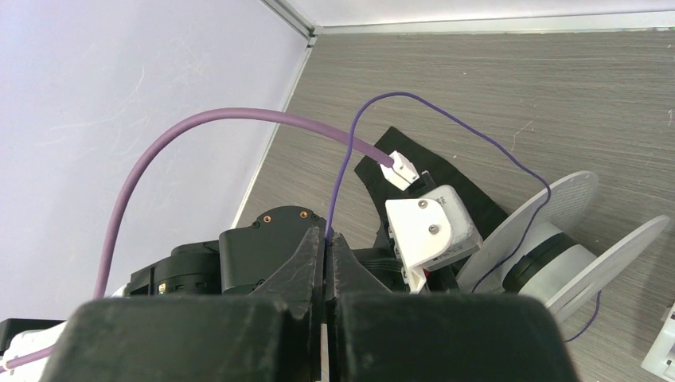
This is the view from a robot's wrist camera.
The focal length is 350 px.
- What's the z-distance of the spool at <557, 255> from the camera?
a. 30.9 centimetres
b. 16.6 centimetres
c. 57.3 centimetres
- a. 30.9 centimetres
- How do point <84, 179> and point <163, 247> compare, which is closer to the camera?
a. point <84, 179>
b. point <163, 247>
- a. point <84, 179>
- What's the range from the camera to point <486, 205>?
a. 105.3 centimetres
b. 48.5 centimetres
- b. 48.5 centimetres
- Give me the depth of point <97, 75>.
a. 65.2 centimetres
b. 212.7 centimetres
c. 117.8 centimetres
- a. 65.2 centimetres
